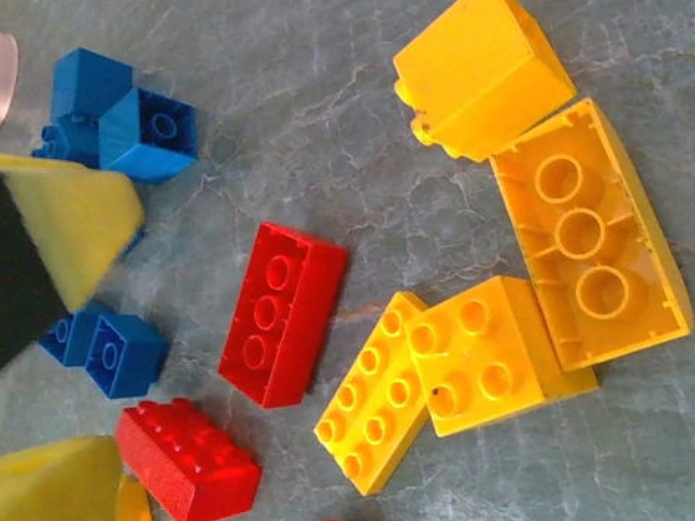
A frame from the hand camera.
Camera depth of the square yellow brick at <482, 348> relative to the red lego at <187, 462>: closer.
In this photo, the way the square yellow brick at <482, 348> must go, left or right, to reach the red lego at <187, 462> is left.
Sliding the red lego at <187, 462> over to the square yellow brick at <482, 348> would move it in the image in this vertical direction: up.
